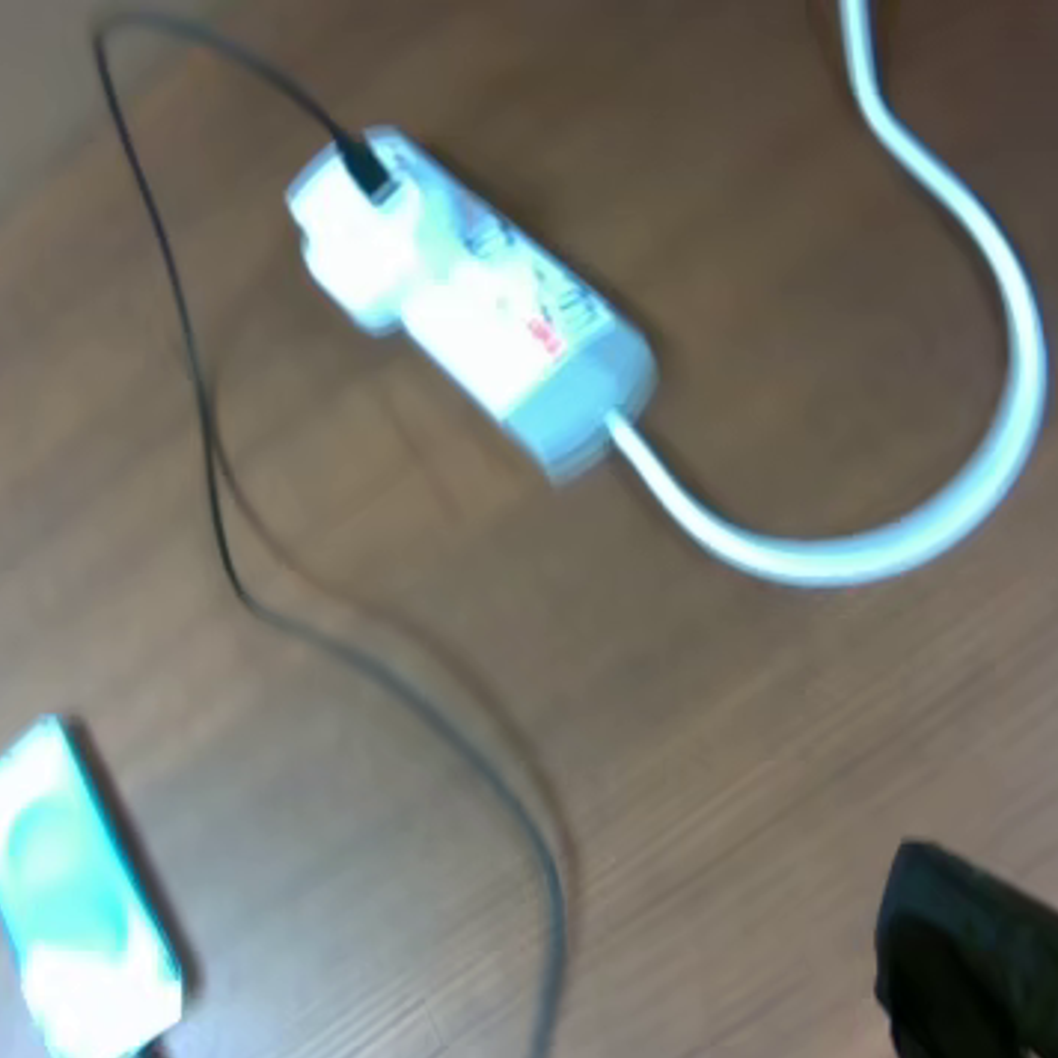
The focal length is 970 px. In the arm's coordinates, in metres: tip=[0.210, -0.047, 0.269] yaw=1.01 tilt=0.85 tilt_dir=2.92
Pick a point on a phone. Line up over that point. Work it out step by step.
Phone: pixel (99, 964)
Spot straight below the gripper: (697, 890)
Gap right in the image ~ -0.250 m
Gap up in the image ~ -0.031 m
Image right, in the arm's axes = (cos(yaw), sin(yaw)) = (cos(1.01), sin(1.01)) = (0.532, 0.847)
Image up, in the arm's axes = (-sin(yaw), cos(yaw)) = (-0.847, 0.532)
Move = gap right * image right + gap up * image up = -0.250 * (0.532, 0.847) + (-0.031) * (-0.847, 0.532) = (-0.107, -0.228) m
New position = tip + move = (0.210, -0.047) + (-0.107, -0.228) = (0.103, -0.275) m
Length of the move = sqrt((-0.107)**2 + (-0.228)**2) = 0.252 m
Already lined up (within 0.02 m)? 0.252 >= 0.02, so no
